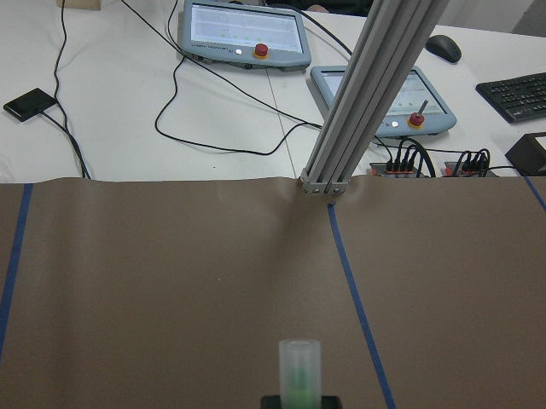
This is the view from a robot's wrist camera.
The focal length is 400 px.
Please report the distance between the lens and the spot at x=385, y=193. 0.618 m
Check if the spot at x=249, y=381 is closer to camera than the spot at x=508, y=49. yes
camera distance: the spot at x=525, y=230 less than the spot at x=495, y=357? no
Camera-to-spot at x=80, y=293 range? 0.439 m
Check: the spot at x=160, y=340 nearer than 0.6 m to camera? yes
